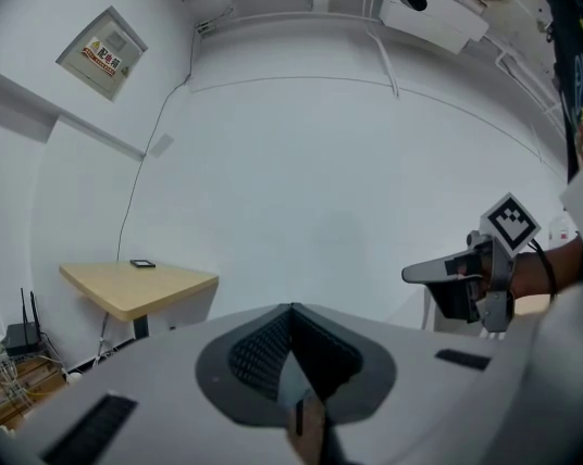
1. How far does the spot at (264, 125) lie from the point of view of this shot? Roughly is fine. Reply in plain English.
I'd say 93 centimeters.
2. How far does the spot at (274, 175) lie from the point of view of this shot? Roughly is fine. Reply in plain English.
I'd say 91 centimeters.
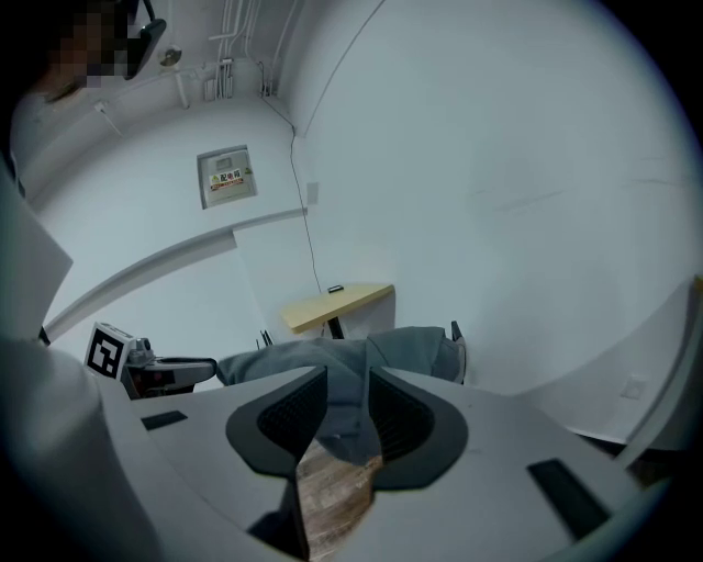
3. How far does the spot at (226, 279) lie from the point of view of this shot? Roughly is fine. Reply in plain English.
I'd say 120 centimeters.
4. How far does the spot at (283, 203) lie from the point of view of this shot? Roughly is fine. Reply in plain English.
I'd say 129 centimeters.
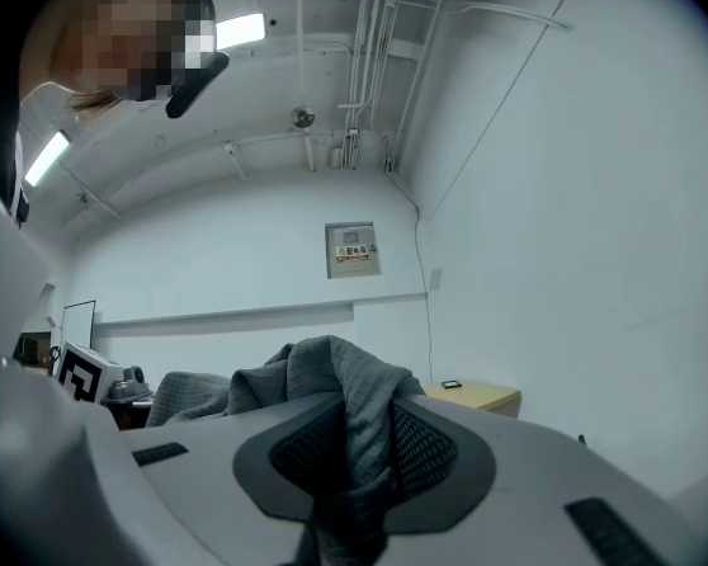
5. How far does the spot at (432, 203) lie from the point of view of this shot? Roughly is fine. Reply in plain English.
I'd say 157 centimeters.
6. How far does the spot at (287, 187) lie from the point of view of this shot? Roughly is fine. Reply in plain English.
I'd say 194 centimeters.
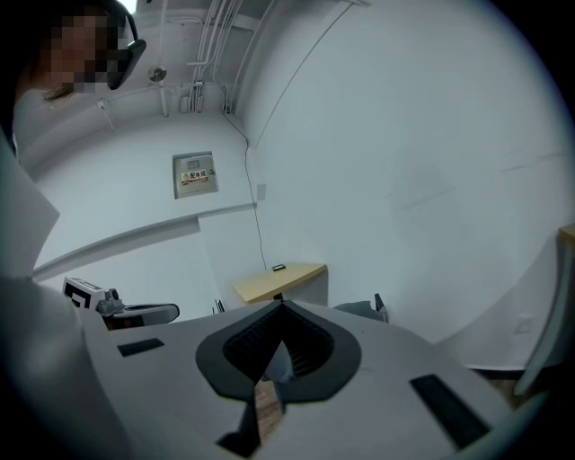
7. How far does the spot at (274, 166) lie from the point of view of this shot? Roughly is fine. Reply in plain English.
I'd say 123 centimeters.
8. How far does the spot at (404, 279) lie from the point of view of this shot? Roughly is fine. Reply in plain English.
I'd say 51 centimeters.
